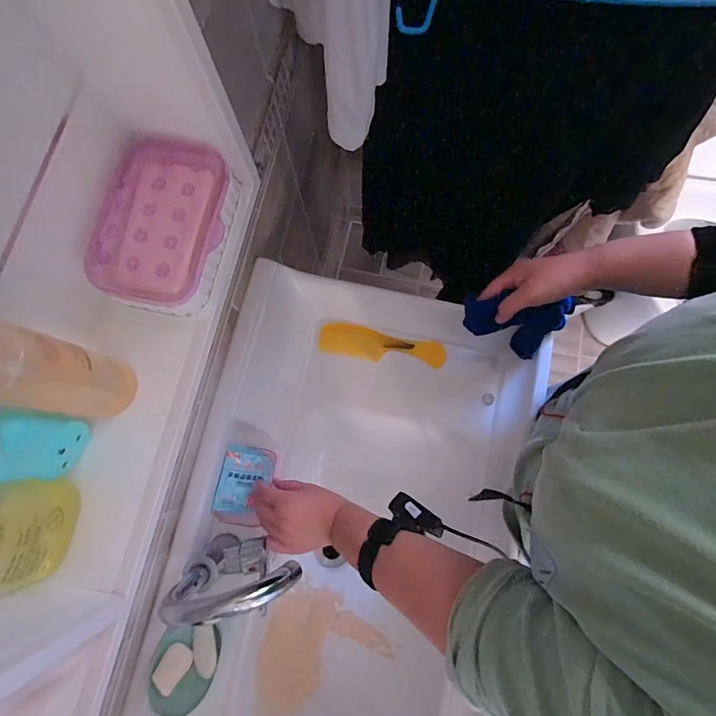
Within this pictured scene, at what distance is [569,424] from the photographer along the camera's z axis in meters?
0.326

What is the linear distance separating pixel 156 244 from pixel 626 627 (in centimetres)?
36.0

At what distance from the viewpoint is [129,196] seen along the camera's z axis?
0.281 meters

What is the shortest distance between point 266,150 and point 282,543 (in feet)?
1.828

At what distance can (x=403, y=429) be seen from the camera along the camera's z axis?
66.7cm

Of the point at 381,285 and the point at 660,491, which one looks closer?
the point at 660,491

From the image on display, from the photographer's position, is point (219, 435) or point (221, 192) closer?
point (221, 192)

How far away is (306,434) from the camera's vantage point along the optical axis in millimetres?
654

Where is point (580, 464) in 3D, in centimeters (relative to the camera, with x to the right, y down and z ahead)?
(15.9, 7.6, 29.0)

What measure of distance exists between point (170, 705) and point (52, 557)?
1.243ft

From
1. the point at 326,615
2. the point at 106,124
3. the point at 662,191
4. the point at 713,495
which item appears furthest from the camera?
the point at 326,615

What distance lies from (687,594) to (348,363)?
0.510 metres

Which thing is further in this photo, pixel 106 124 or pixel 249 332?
pixel 249 332

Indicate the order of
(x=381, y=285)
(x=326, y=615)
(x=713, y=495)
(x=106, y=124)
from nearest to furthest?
(x=713, y=495) → (x=106, y=124) → (x=326, y=615) → (x=381, y=285)

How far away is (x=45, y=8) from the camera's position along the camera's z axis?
0.214m

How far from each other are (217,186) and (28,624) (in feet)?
0.943

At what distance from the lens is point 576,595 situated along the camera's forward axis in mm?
256

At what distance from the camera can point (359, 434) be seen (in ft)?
2.200

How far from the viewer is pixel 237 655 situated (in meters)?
0.644

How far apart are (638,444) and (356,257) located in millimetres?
1324

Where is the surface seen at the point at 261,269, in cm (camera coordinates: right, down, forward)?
(-14.9, -13.6, 62.4)

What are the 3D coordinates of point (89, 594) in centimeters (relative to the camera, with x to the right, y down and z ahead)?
(-17.5, 15.4, 26.3)

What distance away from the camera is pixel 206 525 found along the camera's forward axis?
0.589 metres
